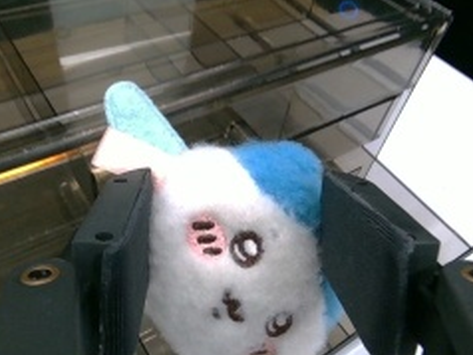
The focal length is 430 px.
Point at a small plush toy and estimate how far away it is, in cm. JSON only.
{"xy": [241, 310], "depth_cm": 8.6}
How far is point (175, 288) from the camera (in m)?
0.087
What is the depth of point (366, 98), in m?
0.174
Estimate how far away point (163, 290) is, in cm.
8.8
